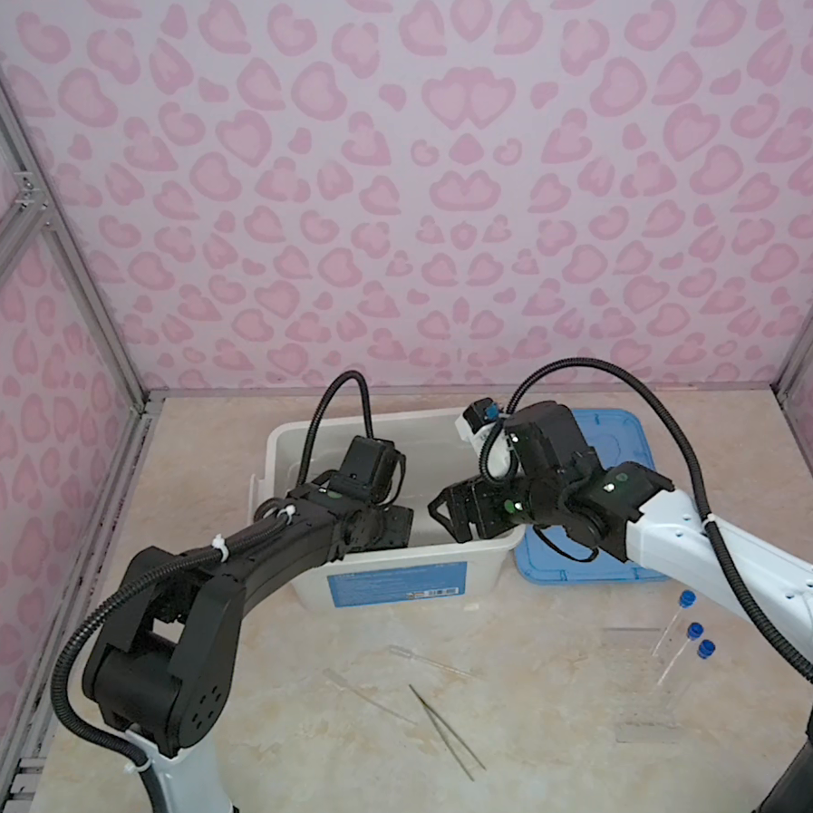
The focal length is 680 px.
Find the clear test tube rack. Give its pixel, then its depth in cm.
(661, 718), 85.8 cm
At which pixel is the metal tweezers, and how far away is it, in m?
(430, 711), 0.868 m
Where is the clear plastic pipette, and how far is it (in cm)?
(396, 649), 92.3 cm
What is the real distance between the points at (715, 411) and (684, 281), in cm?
25.7
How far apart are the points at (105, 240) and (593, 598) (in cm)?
90.1
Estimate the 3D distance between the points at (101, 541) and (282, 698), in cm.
40.8
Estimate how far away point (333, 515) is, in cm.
67.3
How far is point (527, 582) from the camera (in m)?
0.98
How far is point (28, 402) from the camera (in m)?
0.96
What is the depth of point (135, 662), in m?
0.50
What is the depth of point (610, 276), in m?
1.09
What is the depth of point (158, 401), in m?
1.25
